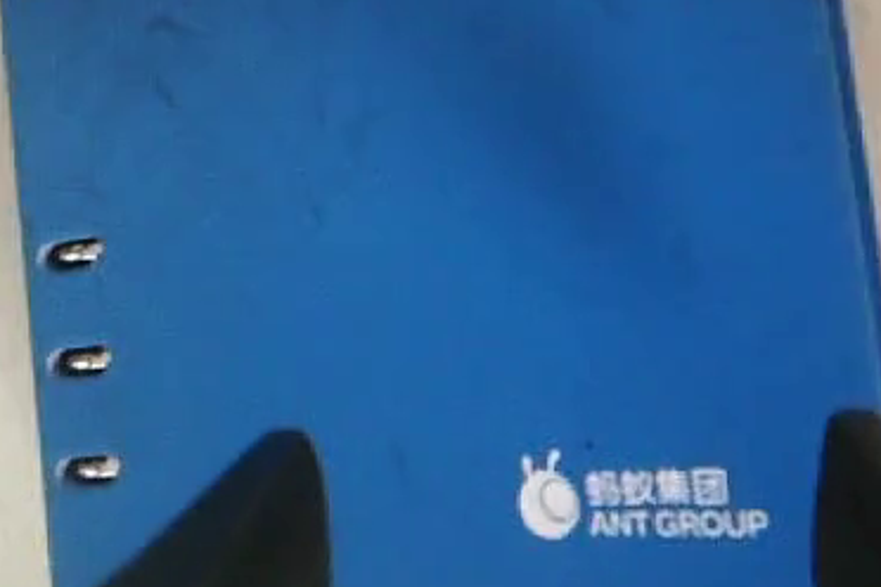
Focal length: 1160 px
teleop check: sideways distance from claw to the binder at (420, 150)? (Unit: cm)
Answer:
Left by 1.9 centimetres.
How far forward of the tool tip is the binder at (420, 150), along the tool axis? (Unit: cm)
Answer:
6.3 centimetres.
